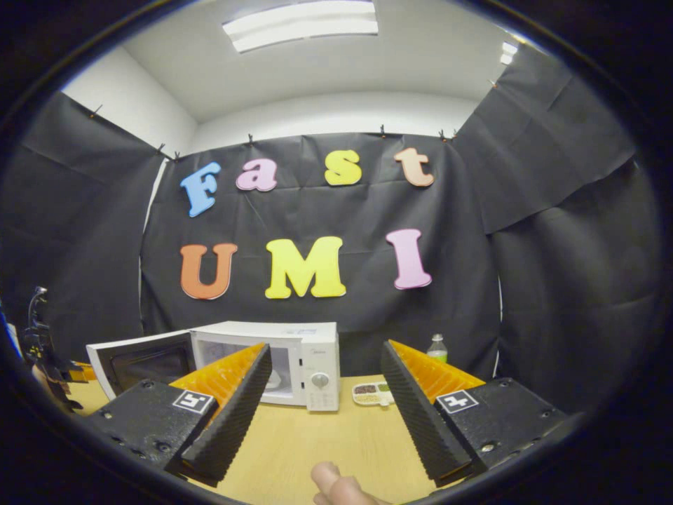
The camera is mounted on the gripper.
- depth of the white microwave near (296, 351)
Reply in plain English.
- Depth: 495 mm.
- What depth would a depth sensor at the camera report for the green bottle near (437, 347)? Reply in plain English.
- Maybe 558 mm.
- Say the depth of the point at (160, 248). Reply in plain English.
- Around 865 mm.
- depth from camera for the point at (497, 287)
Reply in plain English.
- I'd say 866 mm.
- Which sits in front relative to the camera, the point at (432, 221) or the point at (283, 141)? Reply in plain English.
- Going with the point at (432, 221).
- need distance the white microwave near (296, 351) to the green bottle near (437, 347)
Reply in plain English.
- About 401 mm apart.
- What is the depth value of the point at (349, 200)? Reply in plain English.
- I'd say 1060 mm.
